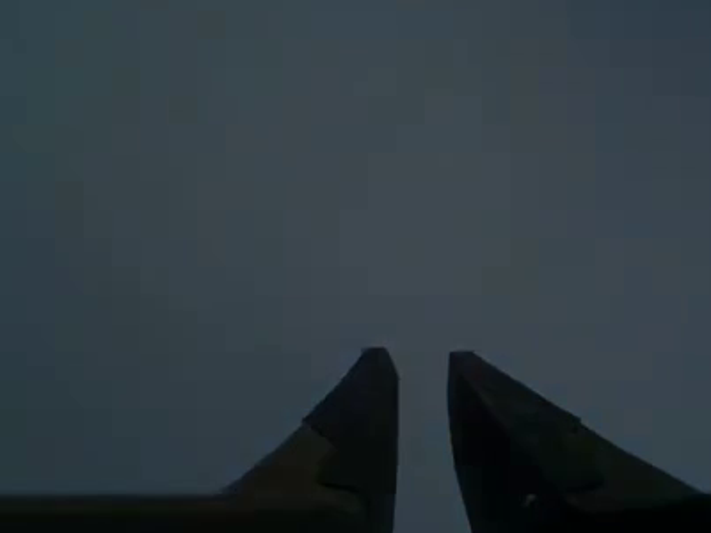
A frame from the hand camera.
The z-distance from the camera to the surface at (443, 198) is 17.6 centimeters.
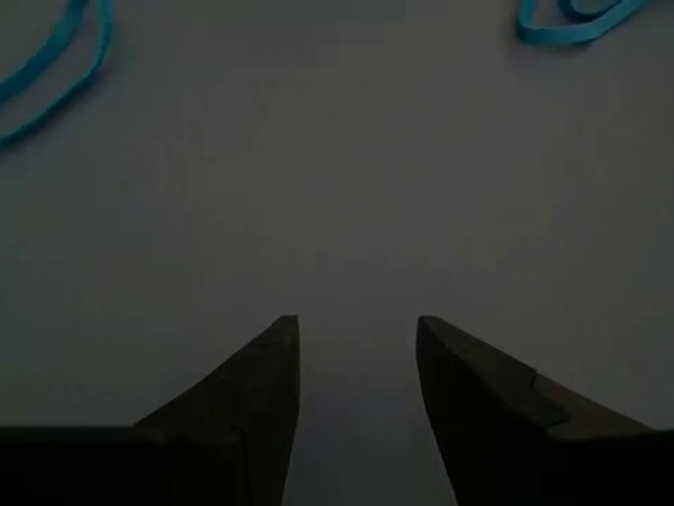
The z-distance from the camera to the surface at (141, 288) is 13.7 centimeters.
